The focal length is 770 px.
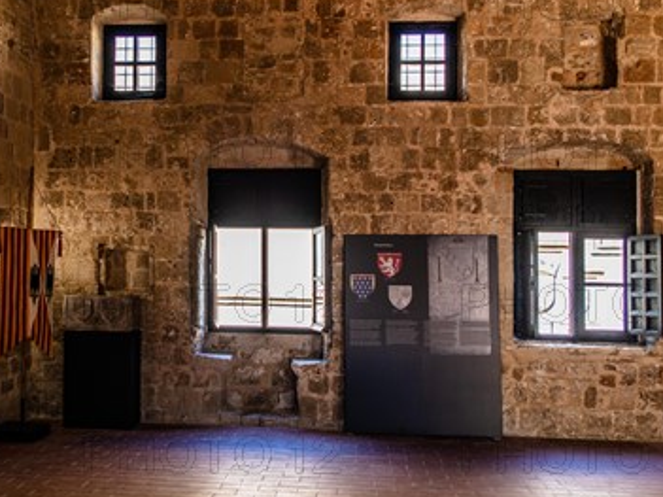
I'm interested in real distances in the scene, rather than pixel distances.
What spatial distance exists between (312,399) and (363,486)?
6.16 feet

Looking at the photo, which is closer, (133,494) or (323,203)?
(133,494)

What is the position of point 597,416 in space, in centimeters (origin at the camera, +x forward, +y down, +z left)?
(754, 156, -248)

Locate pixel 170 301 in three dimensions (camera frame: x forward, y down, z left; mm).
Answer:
(7601, 526, 1600)

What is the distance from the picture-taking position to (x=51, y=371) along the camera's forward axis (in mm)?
7578

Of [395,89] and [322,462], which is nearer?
[322,462]

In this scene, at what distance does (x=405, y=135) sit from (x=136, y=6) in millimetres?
3026

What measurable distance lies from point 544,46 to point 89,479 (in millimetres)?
5673

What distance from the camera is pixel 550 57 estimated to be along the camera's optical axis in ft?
24.9

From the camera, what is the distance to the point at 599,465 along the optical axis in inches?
260

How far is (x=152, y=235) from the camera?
7.58m

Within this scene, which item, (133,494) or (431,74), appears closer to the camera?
(133,494)

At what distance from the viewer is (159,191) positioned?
757 cm

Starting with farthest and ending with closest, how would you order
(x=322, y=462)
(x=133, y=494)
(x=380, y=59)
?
(x=380, y=59) → (x=322, y=462) → (x=133, y=494)

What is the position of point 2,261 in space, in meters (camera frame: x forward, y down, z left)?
(6.47, 0.12, 2.84)

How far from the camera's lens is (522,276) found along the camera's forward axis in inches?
304

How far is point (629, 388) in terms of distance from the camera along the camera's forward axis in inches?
296

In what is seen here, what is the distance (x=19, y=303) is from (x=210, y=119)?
8.27 feet

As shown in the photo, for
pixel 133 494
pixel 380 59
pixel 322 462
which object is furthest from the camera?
pixel 380 59

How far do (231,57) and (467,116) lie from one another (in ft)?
7.87

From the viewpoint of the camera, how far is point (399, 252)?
7.50m

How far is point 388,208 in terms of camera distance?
7.58 m

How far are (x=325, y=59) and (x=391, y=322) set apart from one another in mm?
2647
